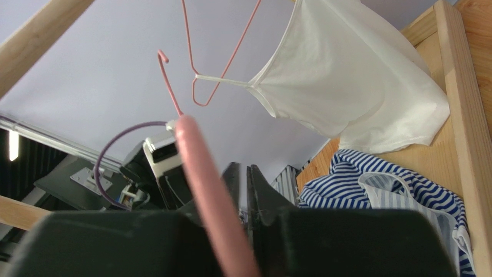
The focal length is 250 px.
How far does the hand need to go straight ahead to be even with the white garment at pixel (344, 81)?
285 millimeters or so.
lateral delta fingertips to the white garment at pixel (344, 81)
185 millimeters right, more or less.
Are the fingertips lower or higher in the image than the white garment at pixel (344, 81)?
In the image, the fingertips appear lower than the white garment at pixel (344, 81).
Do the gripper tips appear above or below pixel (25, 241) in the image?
In the image, the gripper tips are above pixel (25, 241).
